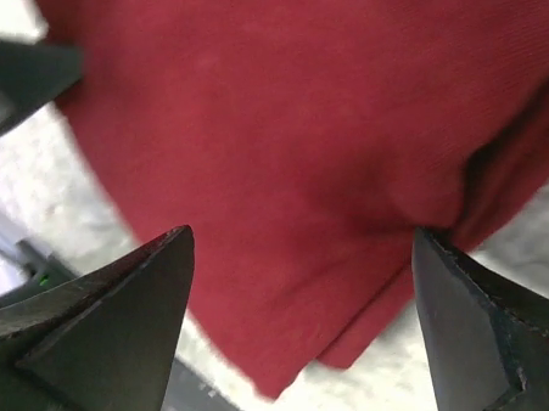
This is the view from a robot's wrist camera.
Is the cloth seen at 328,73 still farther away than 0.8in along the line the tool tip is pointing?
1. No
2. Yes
2. Yes
